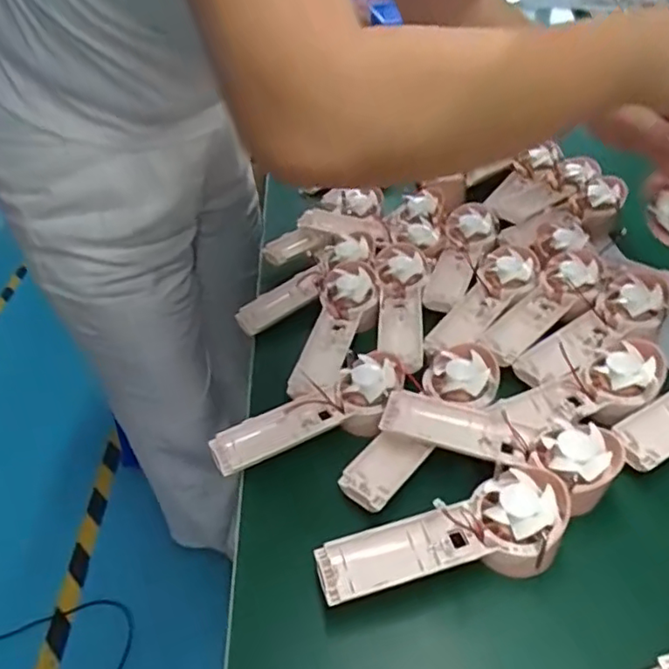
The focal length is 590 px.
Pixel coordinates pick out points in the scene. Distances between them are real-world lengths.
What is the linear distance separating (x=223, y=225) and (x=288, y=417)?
0.495m

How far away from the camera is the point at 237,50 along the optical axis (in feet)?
1.610

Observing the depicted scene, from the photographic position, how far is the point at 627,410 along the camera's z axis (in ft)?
1.605

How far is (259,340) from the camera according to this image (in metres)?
0.647

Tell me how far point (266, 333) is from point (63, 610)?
0.863 metres

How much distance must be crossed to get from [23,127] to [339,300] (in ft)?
1.200

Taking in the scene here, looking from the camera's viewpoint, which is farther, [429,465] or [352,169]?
[429,465]

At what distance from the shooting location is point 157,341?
2.520ft

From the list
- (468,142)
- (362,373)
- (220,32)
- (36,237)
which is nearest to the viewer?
(468,142)

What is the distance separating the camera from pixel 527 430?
47.6cm

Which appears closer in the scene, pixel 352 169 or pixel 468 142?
pixel 352 169

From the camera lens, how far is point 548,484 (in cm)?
41.4

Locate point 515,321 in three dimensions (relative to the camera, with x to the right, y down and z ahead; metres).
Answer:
(0.180, -0.013, 0.589)

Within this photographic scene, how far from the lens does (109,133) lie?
61.3cm

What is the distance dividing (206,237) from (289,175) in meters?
0.569

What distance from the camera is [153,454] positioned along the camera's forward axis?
95.8cm

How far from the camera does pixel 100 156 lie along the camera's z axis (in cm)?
63.0

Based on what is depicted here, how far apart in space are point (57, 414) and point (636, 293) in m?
1.654

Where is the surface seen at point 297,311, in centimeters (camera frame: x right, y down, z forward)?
(-4.1, -2.5, 65.0)

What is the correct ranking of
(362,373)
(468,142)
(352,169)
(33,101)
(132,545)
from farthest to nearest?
(132,545) → (33,101) → (362,373) → (468,142) → (352,169)

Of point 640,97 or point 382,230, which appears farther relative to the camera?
point 382,230

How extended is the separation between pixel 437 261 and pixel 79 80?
1.312 feet

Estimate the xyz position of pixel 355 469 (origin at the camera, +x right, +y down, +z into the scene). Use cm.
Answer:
(1.7, 10.6, 46.3)
